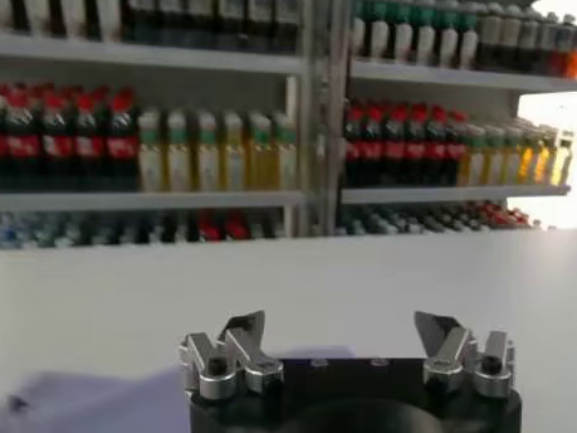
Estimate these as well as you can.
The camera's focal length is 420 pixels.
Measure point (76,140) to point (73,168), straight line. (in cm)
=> 7.0cm
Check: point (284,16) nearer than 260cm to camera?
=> yes
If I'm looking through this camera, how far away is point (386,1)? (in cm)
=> 113.5cm
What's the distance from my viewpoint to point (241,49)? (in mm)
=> 1092mm
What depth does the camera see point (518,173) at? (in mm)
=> 1343mm
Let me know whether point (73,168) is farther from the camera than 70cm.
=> yes
